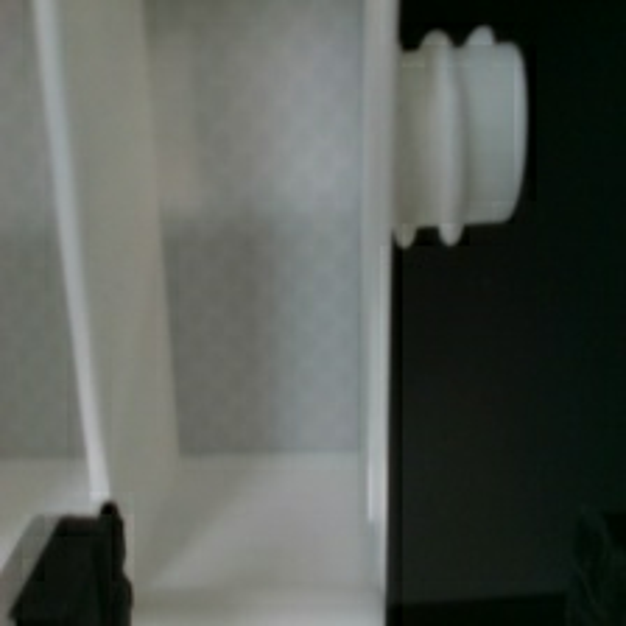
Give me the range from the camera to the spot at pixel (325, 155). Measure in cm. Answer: It's roughly 12.6 cm from the lens.
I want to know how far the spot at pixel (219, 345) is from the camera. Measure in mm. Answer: 138 mm or so.
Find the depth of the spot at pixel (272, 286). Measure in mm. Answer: Somewhere near 134 mm.
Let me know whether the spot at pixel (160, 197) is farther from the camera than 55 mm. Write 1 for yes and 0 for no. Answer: 1
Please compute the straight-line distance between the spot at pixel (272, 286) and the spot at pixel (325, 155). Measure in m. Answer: I'd say 0.027 m.
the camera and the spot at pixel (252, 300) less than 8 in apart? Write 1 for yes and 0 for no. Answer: 1
